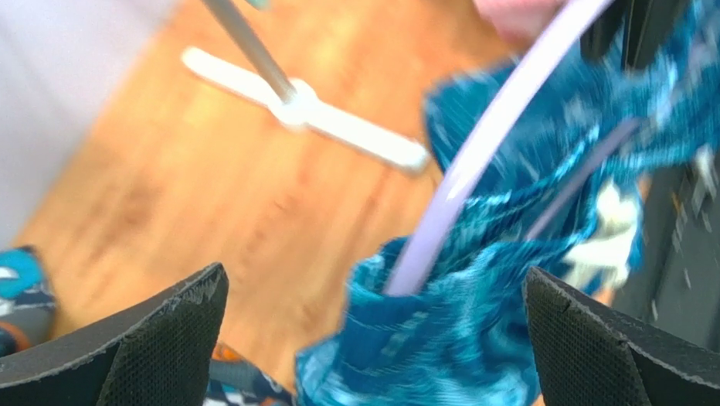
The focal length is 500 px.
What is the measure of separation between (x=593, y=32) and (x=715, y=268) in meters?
0.388

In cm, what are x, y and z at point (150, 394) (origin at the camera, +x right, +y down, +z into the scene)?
(-4.1, 3.8, 9.9)

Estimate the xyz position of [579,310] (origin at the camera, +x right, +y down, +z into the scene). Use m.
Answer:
(0.048, 0.023, 0.106)

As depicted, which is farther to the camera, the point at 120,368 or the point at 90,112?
the point at 90,112

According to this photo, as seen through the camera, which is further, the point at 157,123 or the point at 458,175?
the point at 157,123

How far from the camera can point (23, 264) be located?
63.2cm

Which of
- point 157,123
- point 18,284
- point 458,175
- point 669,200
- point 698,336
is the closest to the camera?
point 458,175

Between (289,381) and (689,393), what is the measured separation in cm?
49.1

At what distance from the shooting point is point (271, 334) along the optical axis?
0.542 m

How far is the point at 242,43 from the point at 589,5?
0.404 metres

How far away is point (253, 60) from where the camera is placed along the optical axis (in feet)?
1.766

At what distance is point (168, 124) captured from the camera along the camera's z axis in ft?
2.282

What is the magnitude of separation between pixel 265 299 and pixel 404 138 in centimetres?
24.7

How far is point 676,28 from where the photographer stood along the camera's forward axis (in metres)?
0.199

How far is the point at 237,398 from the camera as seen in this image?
47.9 centimetres

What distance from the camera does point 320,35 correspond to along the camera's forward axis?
2.285ft

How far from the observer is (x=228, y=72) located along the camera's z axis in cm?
68.2
